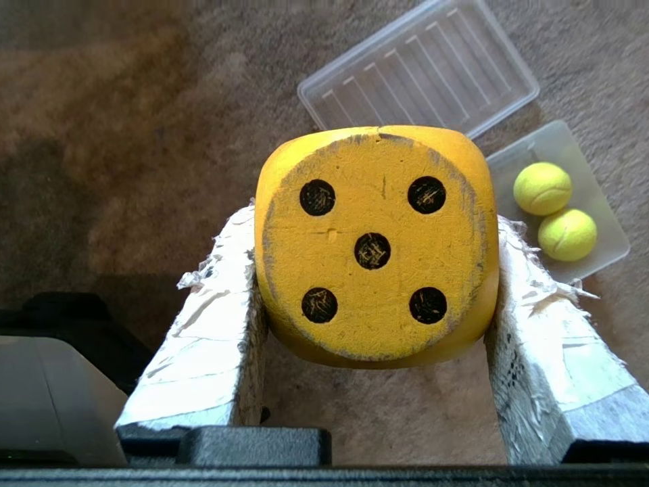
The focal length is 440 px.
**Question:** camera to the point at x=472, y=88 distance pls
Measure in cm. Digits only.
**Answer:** 56.9

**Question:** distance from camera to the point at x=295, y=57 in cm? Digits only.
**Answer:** 58.2

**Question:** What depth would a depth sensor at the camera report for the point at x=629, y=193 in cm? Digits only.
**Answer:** 57.2

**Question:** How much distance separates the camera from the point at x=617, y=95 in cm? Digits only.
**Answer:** 57.0

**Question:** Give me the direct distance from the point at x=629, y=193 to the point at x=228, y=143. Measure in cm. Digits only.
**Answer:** 54.1

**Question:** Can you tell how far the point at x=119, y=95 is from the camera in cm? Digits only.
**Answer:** 59.2

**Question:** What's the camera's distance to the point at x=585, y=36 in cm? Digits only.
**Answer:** 56.9

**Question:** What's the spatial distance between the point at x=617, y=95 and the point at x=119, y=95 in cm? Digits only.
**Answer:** 66.7

